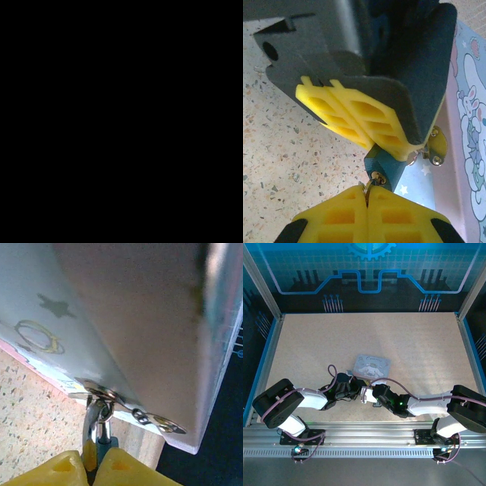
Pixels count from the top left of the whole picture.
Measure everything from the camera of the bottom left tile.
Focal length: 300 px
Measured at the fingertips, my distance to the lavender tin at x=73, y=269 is 2.5 in.
